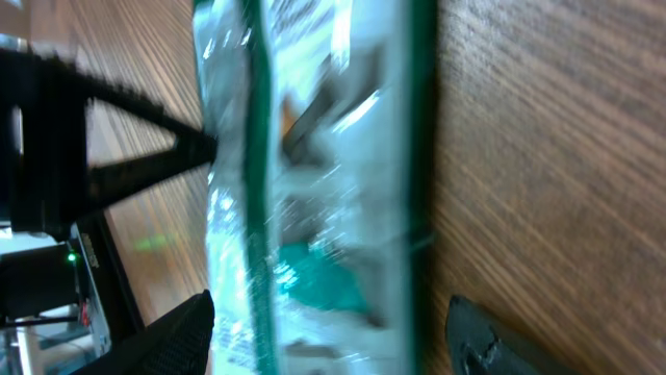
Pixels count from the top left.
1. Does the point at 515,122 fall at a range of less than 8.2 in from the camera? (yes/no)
yes
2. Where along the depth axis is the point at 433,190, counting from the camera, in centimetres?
10.3 cm
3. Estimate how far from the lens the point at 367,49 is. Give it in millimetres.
98 mm
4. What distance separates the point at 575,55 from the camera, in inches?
3.0 in
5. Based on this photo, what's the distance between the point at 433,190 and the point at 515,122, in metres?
0.029 m
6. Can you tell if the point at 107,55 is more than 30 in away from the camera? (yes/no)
no
